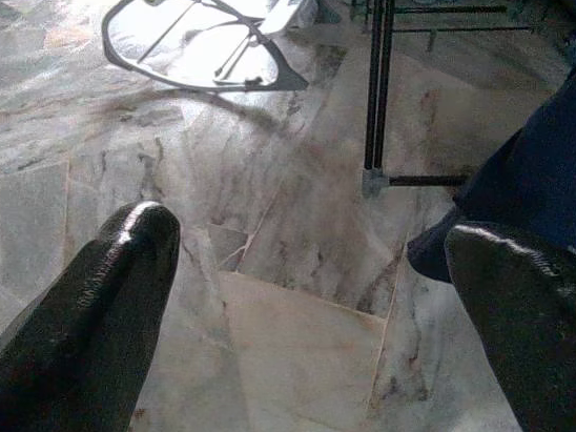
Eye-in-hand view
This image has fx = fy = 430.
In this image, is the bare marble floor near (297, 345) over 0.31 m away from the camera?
yes
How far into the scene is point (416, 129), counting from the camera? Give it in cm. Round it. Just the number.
100
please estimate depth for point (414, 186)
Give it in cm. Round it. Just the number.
89
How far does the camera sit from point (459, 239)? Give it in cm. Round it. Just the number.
10
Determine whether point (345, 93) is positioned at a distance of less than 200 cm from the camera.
yes
